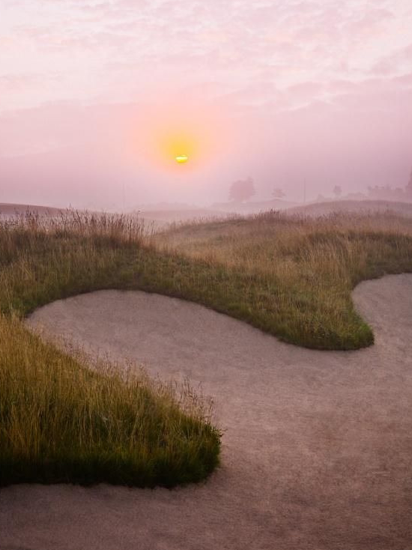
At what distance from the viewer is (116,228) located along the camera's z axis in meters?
19.5

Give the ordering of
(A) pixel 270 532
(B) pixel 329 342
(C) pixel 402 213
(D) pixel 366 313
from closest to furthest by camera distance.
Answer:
(A) pixel 270 532 → (B) pixel 329 342 → (D) pixel 366 313 → (C) pixel 402 213

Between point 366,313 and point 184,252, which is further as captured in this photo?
point 184,252

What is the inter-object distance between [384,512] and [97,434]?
11.7ft

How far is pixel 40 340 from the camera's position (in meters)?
10.1

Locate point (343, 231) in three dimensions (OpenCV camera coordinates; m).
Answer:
(6.90, -2.20, 25.54)

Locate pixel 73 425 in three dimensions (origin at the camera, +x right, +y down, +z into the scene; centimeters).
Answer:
(-167, 190, 642)

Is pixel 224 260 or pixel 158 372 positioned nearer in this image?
pixel 158 372

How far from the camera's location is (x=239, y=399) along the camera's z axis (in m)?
10.3

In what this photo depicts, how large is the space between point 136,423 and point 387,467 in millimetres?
3634

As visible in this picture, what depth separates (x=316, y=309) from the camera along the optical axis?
15.3 meters

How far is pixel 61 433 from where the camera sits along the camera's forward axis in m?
6.34

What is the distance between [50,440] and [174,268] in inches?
447

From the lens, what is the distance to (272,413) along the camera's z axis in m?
9.55

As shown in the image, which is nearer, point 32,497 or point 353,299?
point 32,497

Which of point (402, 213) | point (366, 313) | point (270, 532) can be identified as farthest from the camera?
point (402, 213)

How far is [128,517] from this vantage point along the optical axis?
17.6 feet

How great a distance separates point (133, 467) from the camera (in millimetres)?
6074

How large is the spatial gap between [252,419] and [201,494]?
10.5 ft

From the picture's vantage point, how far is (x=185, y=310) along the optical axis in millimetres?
14990

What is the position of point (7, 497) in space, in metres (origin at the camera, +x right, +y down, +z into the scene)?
(-2.13, 2.39, 5.45)

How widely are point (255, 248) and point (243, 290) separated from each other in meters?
9.03

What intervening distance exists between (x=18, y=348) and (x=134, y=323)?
601 centimetres
